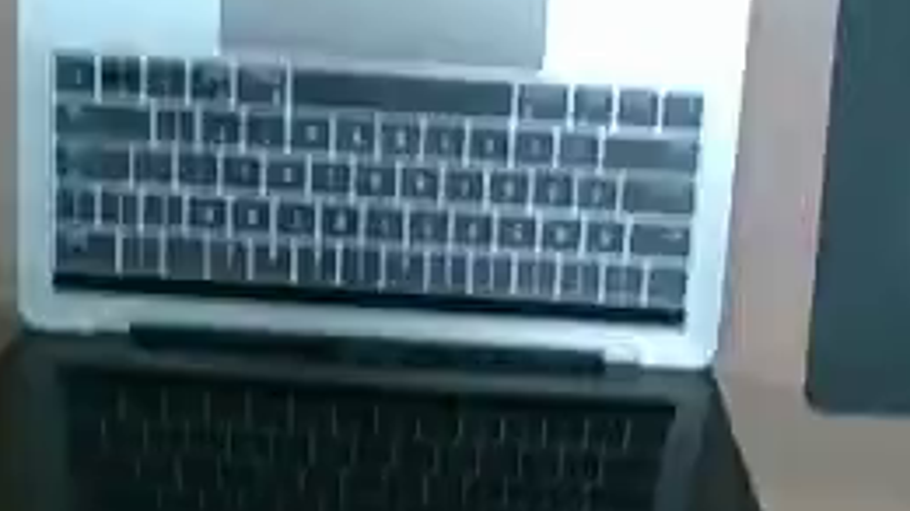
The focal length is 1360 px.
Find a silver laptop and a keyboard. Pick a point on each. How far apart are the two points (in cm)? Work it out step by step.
Silver laptop: at (379, 92), depth ~ 57.1 cm
Keyboard: at (257, 180), depth ~ 57.8 cm
Gap in the image plane ~ 6.4 cm
Depth gap = 57.8 - 57.1 = 0.7 cm
Straight-line distance = sqrt(gap in the image plane**2 + depth gap**2) = sqrt(6.4**2 + 0.7**2) = 6.4 cm
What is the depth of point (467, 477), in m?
0.49
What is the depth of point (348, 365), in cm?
58.2
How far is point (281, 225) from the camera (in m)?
0.58
